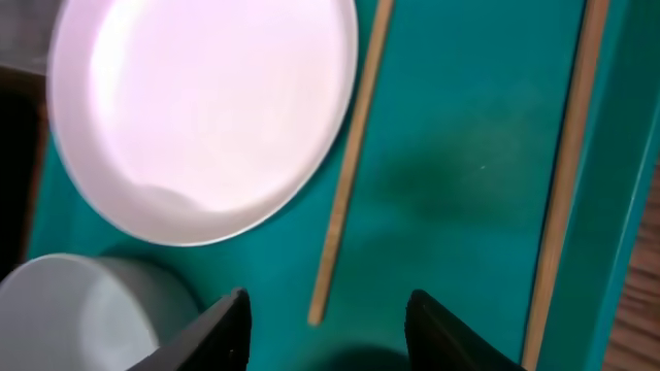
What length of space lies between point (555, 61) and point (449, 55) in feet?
0.14

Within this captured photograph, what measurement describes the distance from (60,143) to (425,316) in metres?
0.22

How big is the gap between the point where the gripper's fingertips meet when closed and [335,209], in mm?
74

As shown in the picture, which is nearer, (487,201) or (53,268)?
(487,201)

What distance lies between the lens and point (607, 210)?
0.13 meters

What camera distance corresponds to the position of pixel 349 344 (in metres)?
0.16

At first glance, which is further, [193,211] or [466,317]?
[193,211]

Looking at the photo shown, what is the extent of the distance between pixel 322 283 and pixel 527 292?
0.302ft

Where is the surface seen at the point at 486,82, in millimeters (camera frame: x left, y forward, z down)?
(-72, 150, -46)

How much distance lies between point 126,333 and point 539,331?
21.7 centimetres

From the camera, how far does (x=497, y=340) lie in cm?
14.5

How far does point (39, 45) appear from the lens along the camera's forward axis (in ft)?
0.67

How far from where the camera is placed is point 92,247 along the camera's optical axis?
0.22m

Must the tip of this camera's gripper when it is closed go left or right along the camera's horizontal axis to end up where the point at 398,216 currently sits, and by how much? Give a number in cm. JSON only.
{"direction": "right", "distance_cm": 3.4}

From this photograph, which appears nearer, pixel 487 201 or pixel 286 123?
pixel 487 201

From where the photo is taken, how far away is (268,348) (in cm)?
17.7

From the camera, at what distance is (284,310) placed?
0.17m

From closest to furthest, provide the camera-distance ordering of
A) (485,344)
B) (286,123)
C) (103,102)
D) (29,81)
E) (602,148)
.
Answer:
(485,344)
(602,148)
(286,123)
(103,102)
(29,81)

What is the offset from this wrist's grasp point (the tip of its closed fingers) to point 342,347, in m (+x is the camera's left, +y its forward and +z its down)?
(-0.008, 0.071, 0.046)

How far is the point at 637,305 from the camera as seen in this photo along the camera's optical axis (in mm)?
133

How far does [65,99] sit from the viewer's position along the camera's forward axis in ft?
0.65

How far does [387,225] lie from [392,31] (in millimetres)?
94

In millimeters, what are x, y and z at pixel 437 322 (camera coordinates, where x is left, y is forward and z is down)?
(-24, 72, 30)

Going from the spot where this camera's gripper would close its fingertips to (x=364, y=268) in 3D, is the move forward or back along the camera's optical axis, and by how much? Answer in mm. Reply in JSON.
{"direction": "forward", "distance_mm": 69}

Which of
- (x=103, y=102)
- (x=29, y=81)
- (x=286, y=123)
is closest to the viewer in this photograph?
(x=286, y=123)

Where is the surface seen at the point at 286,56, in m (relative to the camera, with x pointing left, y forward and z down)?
(0.021, 0.173, -0.066)

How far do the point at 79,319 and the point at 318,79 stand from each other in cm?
20.2
